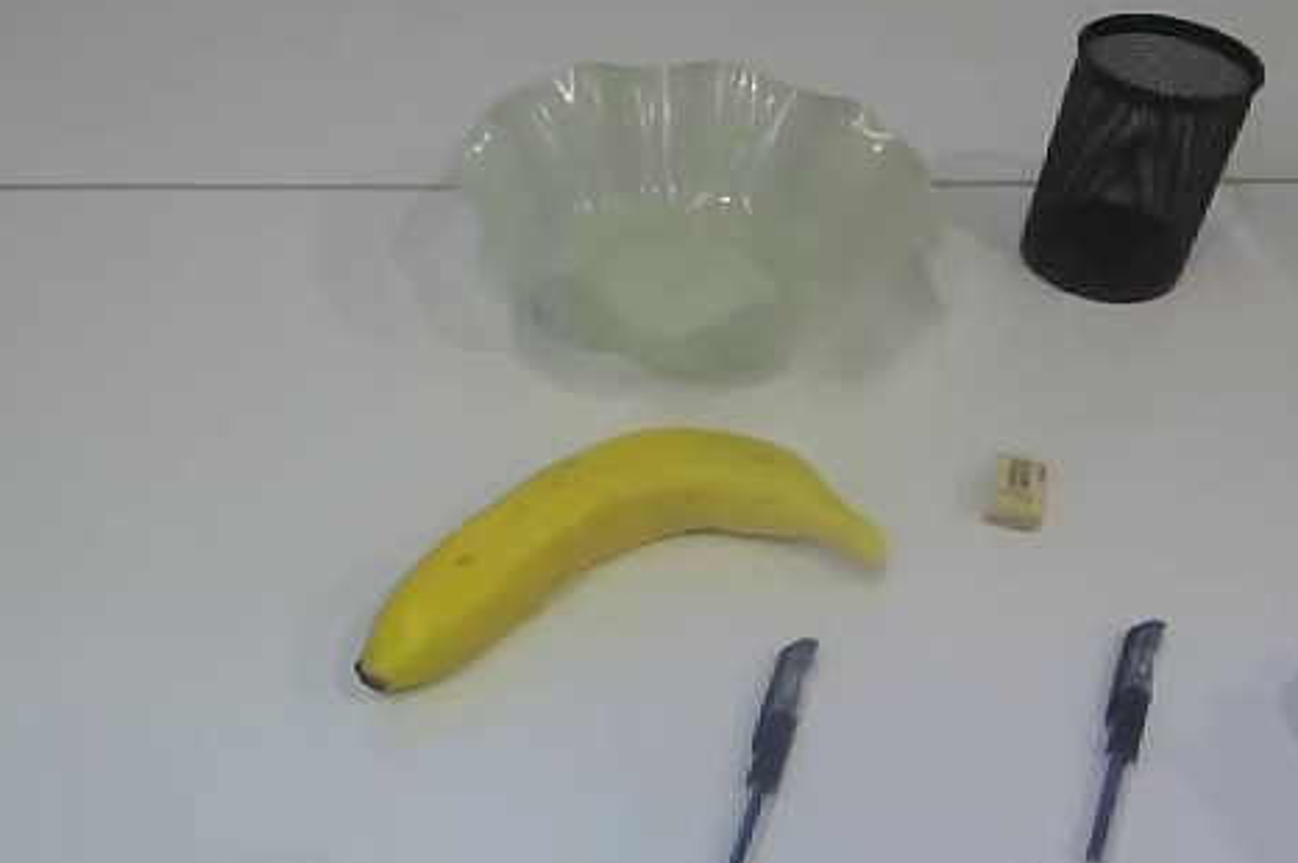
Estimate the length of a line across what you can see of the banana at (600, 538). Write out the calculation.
Physical size ≈ 16.8 cm
Edge pixels: (394, 592), (823, 481)
Size in the image = √((823 - 394)² + (592 - 481)²) = 443 px
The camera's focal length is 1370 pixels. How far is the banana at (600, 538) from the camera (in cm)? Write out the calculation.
Depth = focal length × physical size / size in the image = 1370 × 16.8 / 443 = 52.0 cm
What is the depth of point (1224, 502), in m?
0.569
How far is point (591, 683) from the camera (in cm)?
47.9
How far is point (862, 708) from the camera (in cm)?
48.0
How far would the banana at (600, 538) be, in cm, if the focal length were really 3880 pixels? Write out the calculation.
Depth = focal length × physical size / size in the image = 3880 × 16.8 / 443 = 147.1 cm
